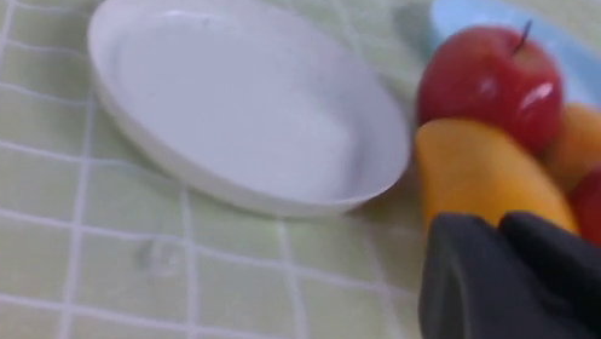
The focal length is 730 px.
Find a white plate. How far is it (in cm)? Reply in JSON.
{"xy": [238, 95], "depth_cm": 40.8}
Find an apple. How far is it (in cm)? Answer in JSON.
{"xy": [489, 82], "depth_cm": 40.1}
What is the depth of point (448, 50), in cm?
43.5
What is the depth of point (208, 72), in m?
0.416
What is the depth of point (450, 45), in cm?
43.8
